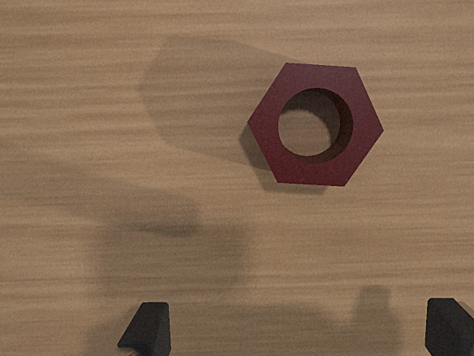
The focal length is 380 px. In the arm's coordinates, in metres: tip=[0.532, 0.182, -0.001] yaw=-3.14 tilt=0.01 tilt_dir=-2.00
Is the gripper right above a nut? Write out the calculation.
Nut: pixel (349, 136)
Where the gripper would land: (287, 266)
Error right in the image ≈ 0.019 m
Error up in the image ≈ 0.053 m
Image right, in the arm's axes = (cos(yaw), sin(yaw)) = (cos(-3.14), sin(-3.14)) = (-1.000, -0.002)
Image up, in the arm's axes = (-sin(yaw), cos(yaw)) = (0.002, -1.000)
Move = error right × image right + error up × image up = 0.019 × (-1.000, -0.002) + 0.053 × (0.002, -1.000) = (-0.019, -0.053) m
New position = tip + move = (0.532, 0.182) + (-0.019, -0.053) = (0.513, 0.129) m
Length of the move = √((-0.019)² + (-0.053)²) = 0.056 m
Lined up (within 0.02 m)? 0.056 ≥ 0.02, so no
